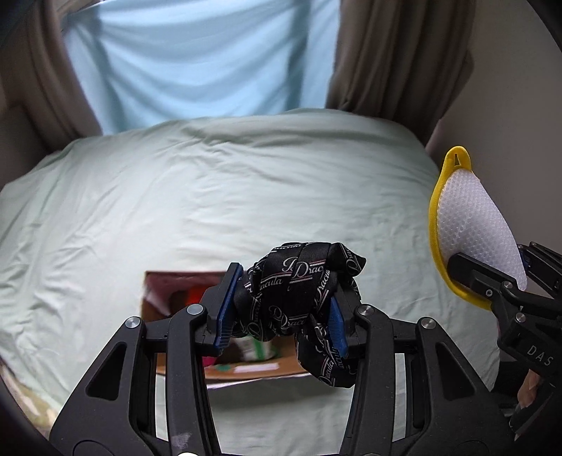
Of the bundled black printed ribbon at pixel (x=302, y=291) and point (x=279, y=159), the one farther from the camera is point (x=279, y=159).
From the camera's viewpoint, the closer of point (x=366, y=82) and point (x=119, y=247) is point (x=119, y=247).
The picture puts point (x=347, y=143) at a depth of 67cm.
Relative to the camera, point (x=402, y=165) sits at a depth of 64cm.
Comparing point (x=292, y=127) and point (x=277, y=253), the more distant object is point (x=292, y=127).
